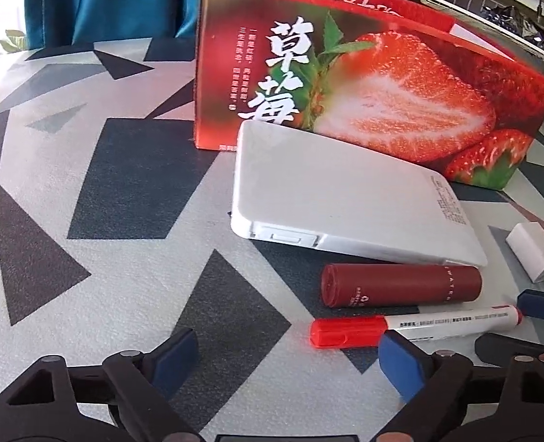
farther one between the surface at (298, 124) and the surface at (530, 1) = surface at (530, 1)
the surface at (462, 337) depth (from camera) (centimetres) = 17
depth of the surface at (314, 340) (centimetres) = 16
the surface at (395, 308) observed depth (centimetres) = 18
